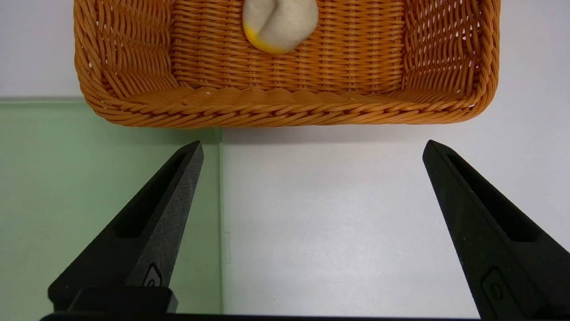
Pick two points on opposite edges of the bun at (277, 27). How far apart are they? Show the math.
Actual size ~ 6.4 cm
Opposite edges: (243, 27), (315, 27)
Size in the image = 315 - 243 = 72 px
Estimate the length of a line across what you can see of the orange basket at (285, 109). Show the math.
Actual size ~ 29.3 cm
Opposite edges: (75, 64), (499, 64)
Size in the image = 499 - 75 = 424 px
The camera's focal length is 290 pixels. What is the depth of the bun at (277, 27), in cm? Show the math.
Depth = focal length * actual size / size in the image = 290 * 6.4 / 72 = 25.8 cm
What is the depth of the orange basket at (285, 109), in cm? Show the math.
Depth = focal length * actual size / size in the image = 290 * 29.3 / 424 = 20.0 cm
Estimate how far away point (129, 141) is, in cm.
27.8
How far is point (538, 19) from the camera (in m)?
0.311
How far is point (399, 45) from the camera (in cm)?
27.7
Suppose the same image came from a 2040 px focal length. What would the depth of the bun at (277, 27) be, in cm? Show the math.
Depth = focal length * actual size / size in the image = 2040 * 6.4 / 72 = 181.3 cm
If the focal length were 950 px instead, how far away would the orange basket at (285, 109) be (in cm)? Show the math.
Depth = focal length * actual size / size in the image = 950 * 29.3 / 424 = 65.6 cm
